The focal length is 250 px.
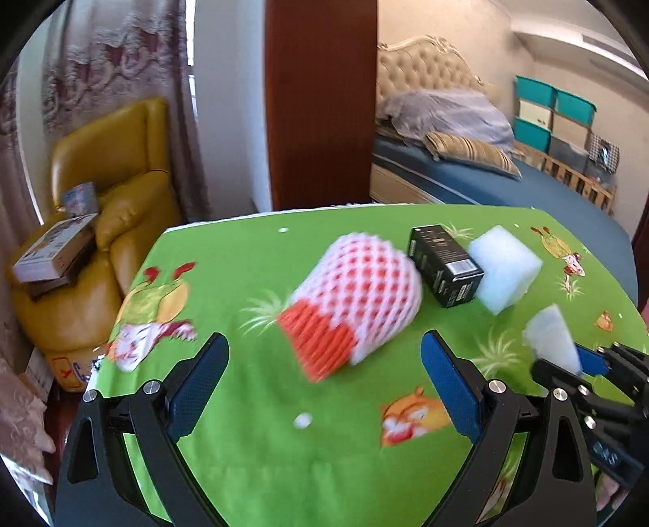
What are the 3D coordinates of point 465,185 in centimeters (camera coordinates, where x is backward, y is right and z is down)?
(-99.8, 64.7, -38.8)

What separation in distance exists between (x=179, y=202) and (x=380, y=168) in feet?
4.36

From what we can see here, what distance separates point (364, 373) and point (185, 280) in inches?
8.46

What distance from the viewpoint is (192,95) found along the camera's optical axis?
0.96 meters

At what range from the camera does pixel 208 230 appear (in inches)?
13.15

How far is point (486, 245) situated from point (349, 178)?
0.51m

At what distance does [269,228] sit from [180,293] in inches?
5.82

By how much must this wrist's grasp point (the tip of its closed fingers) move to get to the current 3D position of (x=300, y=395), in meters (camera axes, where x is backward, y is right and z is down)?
(-0.031, -0.018, 0.056)

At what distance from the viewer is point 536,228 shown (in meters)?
0.36

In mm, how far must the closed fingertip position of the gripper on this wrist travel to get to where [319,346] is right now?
22

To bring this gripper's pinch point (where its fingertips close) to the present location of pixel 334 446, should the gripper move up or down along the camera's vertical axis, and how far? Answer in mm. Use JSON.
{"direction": "down", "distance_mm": 81}

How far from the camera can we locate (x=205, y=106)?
0.96m

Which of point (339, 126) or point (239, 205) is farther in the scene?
point (239, 205)

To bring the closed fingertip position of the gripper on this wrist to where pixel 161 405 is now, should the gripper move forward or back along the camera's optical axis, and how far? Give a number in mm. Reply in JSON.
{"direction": "back", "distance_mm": 71}

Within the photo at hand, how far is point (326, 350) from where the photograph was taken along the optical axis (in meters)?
0.15

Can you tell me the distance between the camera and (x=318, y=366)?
151mm

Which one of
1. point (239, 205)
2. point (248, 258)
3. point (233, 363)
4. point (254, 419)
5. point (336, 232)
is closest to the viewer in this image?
point (254, 419)

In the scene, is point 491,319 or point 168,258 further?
point 168,258

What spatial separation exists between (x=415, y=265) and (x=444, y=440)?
0.587 ft

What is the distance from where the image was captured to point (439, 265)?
214 mm

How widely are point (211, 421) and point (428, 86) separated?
240.1cm

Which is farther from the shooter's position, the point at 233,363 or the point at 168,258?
the point at 168,258

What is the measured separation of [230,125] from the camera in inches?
42.23

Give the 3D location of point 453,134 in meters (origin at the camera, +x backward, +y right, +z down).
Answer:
(-1.356, 0.854, -0.901)

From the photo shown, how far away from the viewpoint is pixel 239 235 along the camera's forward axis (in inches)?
12.58

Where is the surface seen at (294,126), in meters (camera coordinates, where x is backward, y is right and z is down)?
(-0.510, -0.073, -0.327)

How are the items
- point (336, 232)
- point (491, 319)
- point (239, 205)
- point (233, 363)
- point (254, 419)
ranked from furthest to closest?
point (239, 205) > point (336, 232) > point (491, 319) > point (233, 363) > point (254, 419)
